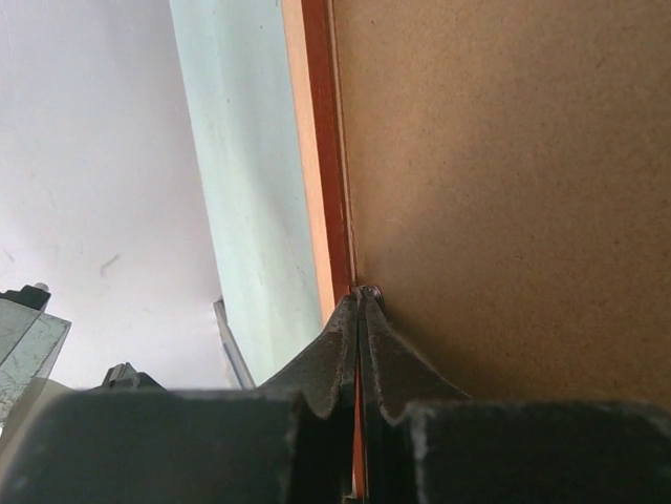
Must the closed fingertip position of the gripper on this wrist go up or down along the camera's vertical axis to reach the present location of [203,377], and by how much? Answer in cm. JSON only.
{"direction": "down", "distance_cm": 19.8}

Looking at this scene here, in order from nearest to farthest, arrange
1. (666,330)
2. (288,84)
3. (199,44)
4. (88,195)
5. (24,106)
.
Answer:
(666,330)
(288,84)
(199,44)
(24,106)
(88,195)

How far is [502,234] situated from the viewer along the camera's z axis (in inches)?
3.95

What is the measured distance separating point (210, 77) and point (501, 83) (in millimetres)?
265

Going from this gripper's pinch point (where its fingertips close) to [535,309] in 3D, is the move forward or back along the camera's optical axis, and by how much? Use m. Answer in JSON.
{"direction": "back", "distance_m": 0.052}

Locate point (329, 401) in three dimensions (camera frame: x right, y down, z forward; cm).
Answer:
(-0.1, 2.2, 6.8)

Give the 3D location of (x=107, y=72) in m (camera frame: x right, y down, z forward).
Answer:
(-0.219, -0.173, 0.447)

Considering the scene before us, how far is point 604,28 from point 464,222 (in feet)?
0.171

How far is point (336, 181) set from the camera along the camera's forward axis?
150 mm

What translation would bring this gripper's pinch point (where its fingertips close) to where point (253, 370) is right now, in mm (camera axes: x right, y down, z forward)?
(-100, 117, 371)

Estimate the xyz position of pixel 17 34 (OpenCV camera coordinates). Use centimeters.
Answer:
(-27.0, -18.5, 39.9)

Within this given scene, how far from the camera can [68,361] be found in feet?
2.084

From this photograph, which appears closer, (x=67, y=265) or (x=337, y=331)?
(x=337, y=331)

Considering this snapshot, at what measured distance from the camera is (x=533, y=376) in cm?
10.3

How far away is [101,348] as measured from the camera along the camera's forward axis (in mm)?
648

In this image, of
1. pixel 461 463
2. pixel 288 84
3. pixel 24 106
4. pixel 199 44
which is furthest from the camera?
pixel 24 106

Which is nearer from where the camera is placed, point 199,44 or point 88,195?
point 199,44

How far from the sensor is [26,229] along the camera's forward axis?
1.650 ft

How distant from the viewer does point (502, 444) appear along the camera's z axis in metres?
0.031

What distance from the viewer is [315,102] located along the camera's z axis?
141 mm

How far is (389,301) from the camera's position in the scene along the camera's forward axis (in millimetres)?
151

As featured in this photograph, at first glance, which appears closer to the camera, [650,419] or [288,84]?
[650,419]

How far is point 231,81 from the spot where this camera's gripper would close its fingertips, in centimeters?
17.7

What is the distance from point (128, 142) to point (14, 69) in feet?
0.368

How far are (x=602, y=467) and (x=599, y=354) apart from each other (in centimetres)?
6.6

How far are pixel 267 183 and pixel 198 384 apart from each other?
63.5 cm

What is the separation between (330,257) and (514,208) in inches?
2.96
